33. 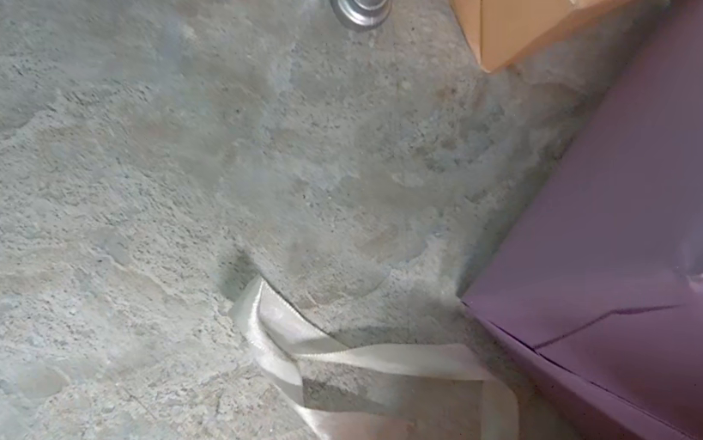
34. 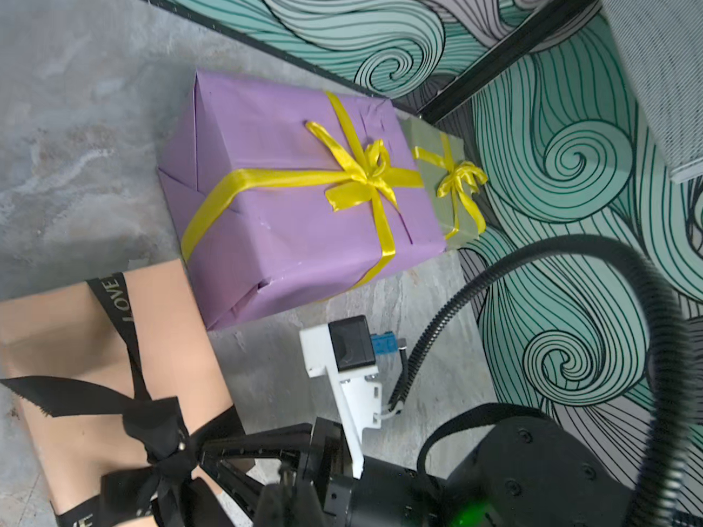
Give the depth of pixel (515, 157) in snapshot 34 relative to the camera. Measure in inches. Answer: 29.2
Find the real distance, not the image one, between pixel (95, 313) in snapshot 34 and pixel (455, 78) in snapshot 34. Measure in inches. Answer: 30.1
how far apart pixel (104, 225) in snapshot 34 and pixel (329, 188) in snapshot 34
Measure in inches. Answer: 8.1
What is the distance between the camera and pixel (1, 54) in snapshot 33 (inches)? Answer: 8.9
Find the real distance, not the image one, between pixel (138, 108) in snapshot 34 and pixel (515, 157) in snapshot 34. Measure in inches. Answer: 25.1
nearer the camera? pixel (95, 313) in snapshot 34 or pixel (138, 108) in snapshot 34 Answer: pixel (95, 313) in snapshot 34
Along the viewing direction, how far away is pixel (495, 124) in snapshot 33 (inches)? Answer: 12.1
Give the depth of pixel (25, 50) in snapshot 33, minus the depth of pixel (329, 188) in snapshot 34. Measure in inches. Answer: -3.5
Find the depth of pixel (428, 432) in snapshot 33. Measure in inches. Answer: 10.4
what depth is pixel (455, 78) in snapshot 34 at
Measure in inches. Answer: 30.9
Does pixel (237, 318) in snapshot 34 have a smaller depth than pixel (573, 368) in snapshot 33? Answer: No.
